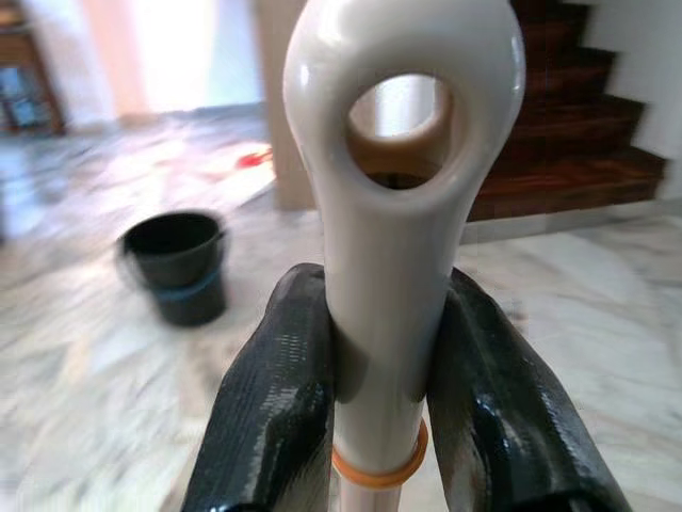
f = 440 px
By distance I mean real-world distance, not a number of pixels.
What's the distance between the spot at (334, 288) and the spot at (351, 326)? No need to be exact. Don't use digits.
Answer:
seven millimetres
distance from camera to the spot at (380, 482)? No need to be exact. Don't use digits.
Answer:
one hundred one millimetres
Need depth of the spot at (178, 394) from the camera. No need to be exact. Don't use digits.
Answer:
one thousand seventy-nine millimetres
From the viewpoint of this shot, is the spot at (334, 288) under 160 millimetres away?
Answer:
yep
